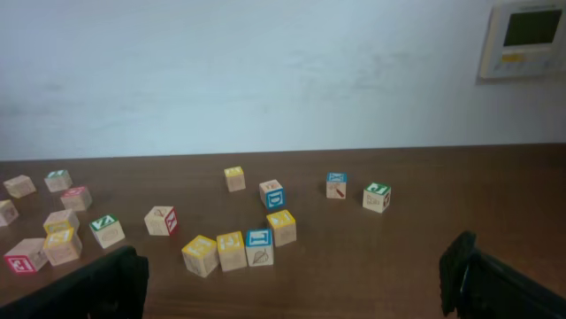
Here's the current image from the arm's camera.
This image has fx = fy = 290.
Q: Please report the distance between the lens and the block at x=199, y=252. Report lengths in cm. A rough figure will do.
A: about 33 centimeters
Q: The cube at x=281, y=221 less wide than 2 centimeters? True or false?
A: false
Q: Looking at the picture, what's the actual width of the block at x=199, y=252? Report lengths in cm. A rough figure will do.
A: about 5 centimeters
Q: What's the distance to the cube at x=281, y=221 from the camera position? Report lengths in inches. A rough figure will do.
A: about 15 inches
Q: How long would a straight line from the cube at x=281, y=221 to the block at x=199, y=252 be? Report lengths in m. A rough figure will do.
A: about 0.11 meters
